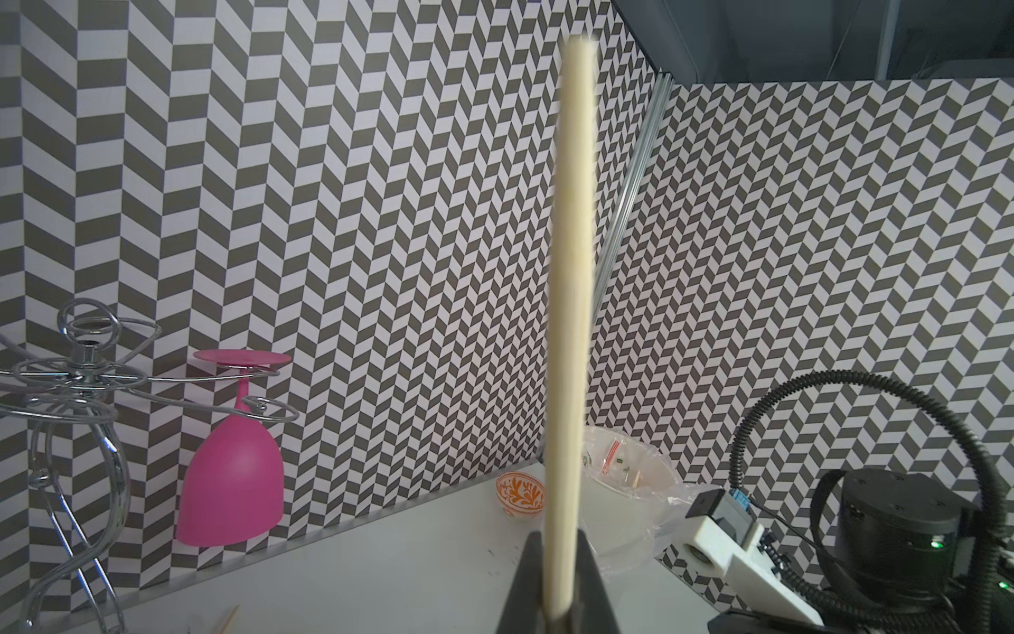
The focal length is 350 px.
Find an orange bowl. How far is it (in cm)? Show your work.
Location: (519, 490)
Endpoints: (519, 472), (519, 518)
Span in the image = 518 - 472 = 46 px
True span ≈ 9.3 cm
Depth = focal length · true span / span in the image = 350 · 9.3 / 46 = 70.8 cm
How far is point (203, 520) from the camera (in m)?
0.32
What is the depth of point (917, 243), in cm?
54.8
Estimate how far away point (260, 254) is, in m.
0.40
